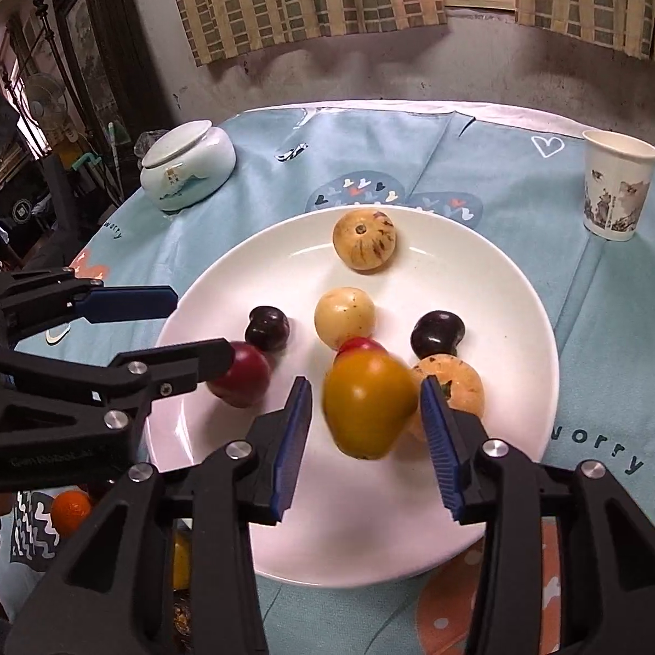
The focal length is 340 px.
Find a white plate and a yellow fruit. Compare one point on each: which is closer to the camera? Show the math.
White plate: pixel (360, 522), depth: about 14.4 cm
Yellow fruit: pixel (370, 391), depth: about 10.5 cm
Depths: 10.5 < 14.4
Closer to the camera: yellow fruit
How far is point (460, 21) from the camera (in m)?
0.614
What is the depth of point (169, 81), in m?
1.077
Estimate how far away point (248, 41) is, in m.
0.778
